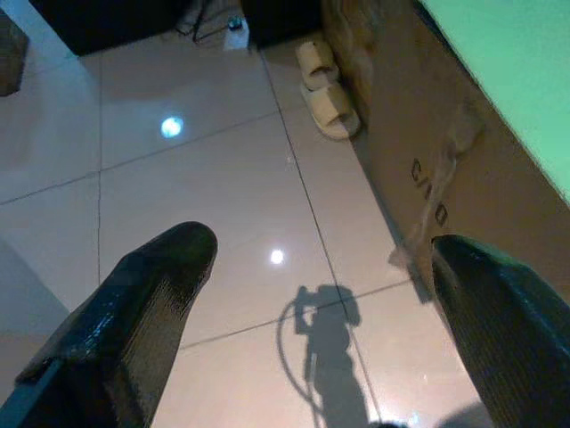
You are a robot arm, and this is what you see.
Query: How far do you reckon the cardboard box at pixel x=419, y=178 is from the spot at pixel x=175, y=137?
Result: About 67.0 cm
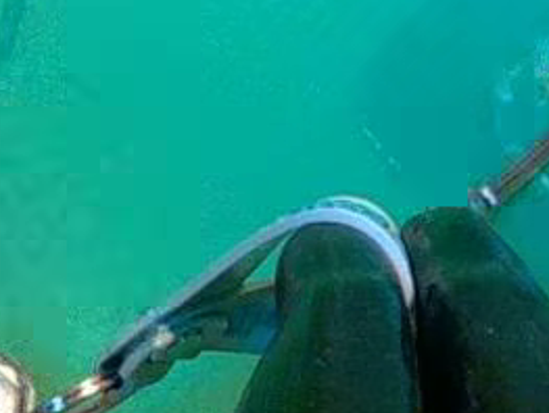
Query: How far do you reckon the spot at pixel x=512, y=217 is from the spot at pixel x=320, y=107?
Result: About 3.6 cm
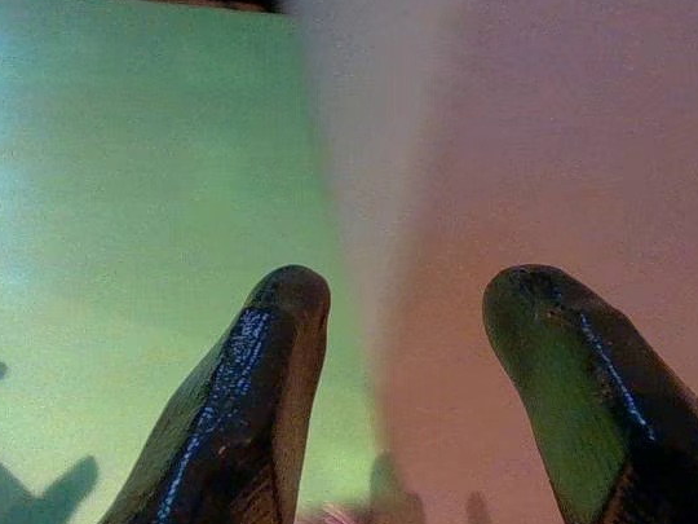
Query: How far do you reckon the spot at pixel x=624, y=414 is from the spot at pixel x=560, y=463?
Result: About 1.9 cm
